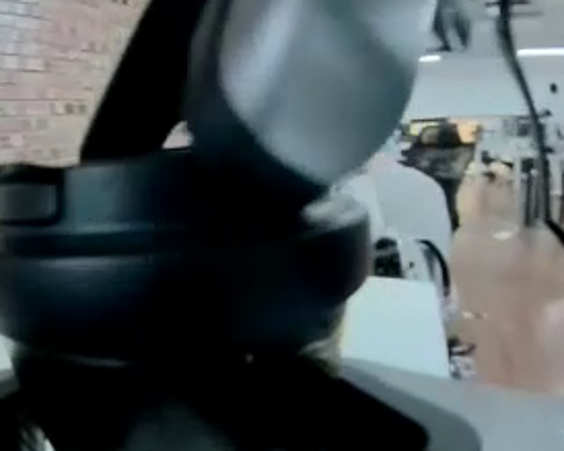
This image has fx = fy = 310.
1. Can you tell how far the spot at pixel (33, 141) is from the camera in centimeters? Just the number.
85.9
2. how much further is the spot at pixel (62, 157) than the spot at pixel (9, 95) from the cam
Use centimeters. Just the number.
24.0
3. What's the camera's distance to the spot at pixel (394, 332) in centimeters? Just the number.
33.6
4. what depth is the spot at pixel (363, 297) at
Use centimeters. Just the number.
40.6
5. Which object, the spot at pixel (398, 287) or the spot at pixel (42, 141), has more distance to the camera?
spot at pixel (42, 141)
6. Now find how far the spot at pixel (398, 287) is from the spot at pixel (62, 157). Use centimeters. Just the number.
119.1
